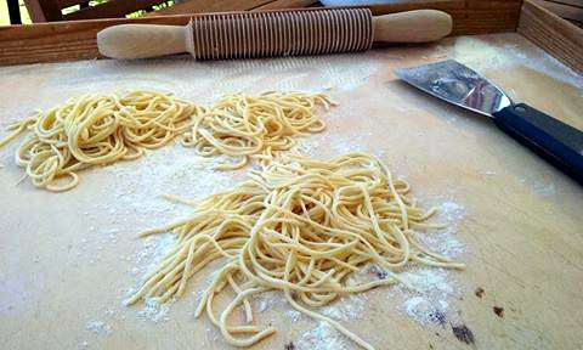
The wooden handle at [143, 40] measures 3.2 centimetres across.
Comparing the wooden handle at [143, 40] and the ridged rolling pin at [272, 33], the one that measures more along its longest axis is the ridged rolling pin.
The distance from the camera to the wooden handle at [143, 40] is 79.0 centimetres.
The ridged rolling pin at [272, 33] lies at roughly 80.6 centimetres from the camera.
